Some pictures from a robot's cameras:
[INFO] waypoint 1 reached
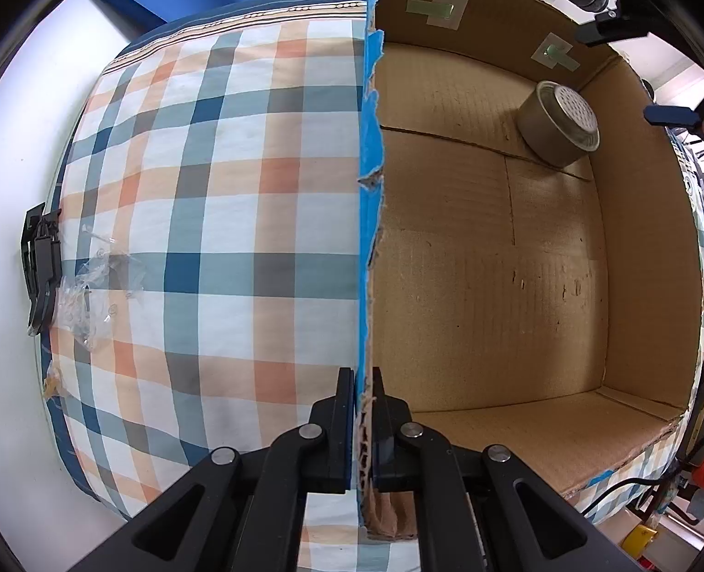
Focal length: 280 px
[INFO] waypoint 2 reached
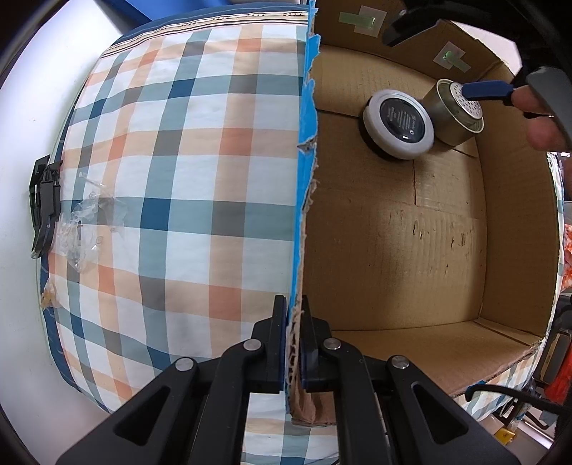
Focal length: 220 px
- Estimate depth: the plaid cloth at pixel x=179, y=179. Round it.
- 18 centimeters.
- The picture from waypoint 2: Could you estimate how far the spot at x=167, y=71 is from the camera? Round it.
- 18 centimeters.
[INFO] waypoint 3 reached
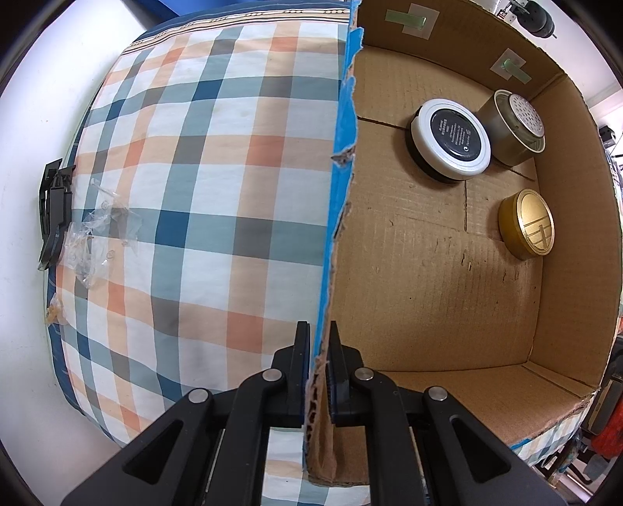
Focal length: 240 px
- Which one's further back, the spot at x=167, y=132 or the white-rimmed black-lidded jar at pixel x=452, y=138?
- The spot at x=167, y=132.
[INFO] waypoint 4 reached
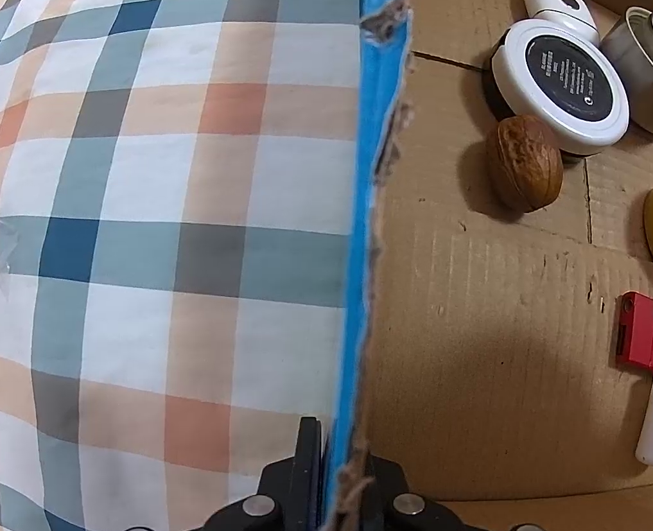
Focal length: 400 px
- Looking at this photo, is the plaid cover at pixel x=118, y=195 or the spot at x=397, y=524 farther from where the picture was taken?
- The plaid cover at pixel x=118, y=195.
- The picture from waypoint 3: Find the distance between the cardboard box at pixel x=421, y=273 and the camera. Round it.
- 17 centimeters.
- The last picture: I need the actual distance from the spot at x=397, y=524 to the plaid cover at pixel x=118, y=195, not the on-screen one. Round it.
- 17 centimeters.
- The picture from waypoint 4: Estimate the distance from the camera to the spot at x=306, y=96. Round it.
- 17 centimeters.
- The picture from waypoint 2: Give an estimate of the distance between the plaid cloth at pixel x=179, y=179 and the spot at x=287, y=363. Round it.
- 18 centimeters.
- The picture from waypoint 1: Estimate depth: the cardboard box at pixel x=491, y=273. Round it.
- 18 centimeters.
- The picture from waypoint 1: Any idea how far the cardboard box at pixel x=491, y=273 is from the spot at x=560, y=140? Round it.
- 13 centimeters.
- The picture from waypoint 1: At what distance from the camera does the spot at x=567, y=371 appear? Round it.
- 18 centimeters.
